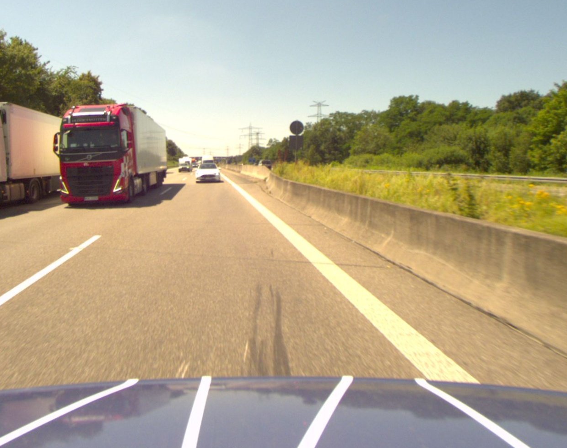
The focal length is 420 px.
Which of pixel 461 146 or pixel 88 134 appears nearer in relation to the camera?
pixel 88 134

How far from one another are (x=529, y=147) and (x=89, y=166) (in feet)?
181

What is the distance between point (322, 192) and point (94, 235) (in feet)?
18.8

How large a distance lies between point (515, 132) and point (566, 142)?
1373 centimetres

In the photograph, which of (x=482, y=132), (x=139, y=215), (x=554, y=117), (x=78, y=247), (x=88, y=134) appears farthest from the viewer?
(x=482, y=132)

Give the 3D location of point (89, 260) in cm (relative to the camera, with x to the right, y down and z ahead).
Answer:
(-341, 65, 686)

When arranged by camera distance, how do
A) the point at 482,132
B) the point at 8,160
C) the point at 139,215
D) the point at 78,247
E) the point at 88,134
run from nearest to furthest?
the point at 78,247, the point at 139,215, the point at 8,160, the point at 88,134, the point at 482,132

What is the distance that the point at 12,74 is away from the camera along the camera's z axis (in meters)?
30.9

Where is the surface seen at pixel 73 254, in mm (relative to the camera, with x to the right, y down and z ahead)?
(-3962, 590, 7326)

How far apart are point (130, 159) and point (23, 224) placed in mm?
5384

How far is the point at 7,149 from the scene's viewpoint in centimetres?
1371

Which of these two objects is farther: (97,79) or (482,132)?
(482,132)

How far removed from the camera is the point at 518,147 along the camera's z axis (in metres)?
57.3

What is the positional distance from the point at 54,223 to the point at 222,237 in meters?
5.50

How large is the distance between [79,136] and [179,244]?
9.89 meters

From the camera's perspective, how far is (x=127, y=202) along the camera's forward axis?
15124 mm

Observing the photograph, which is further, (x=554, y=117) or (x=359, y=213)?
(x=554, y=117)

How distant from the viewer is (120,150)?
14222 mm

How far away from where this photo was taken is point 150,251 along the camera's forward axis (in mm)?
7509

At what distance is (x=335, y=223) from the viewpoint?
932cm

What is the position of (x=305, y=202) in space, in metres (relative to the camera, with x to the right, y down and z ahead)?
(0.47, -0.66, 12.32)

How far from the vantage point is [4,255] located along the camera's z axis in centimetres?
722

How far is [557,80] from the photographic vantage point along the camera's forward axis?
52224mm
